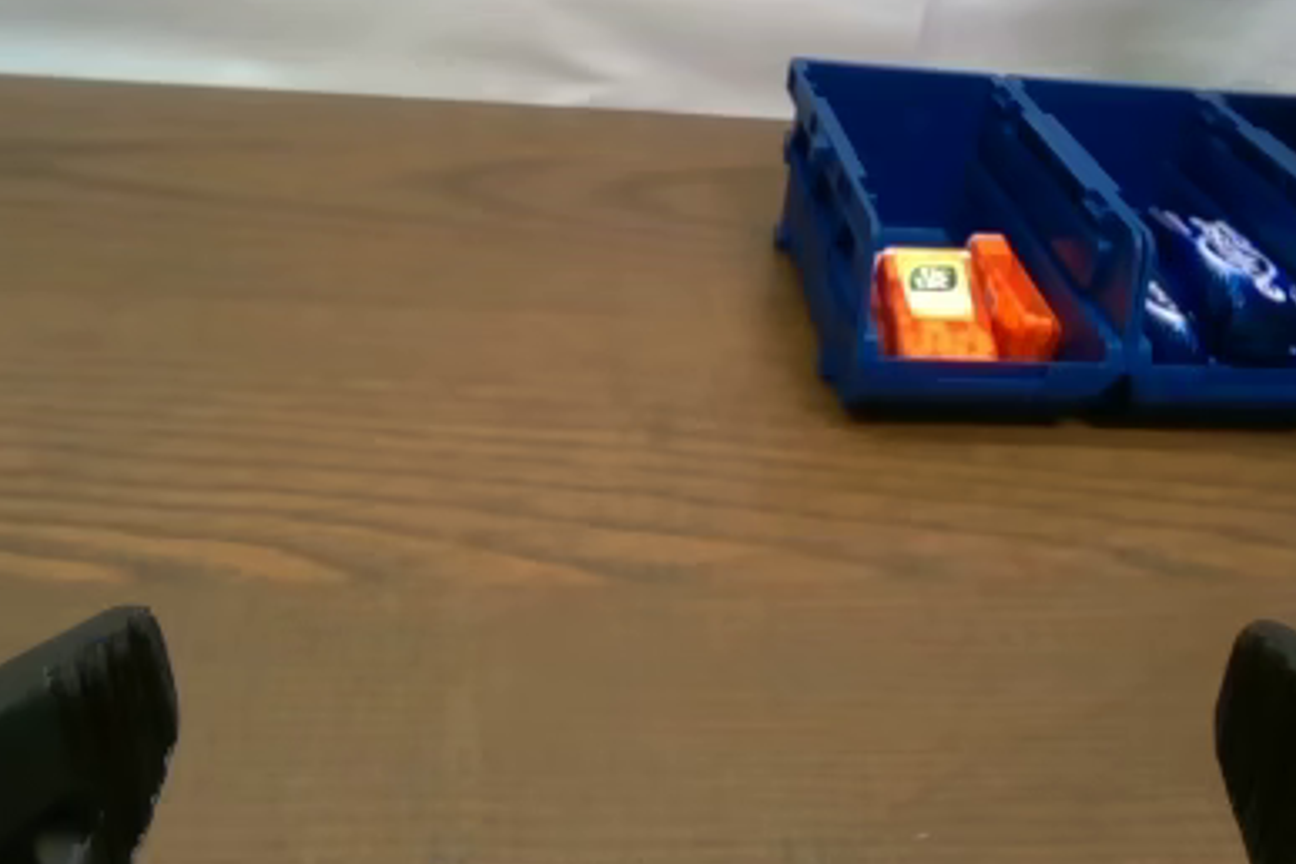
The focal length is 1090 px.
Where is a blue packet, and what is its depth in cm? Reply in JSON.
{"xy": [1227, 282], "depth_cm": 40.9}
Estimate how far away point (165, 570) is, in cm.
30.6
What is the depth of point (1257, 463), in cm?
40.1
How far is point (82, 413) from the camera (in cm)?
35.7
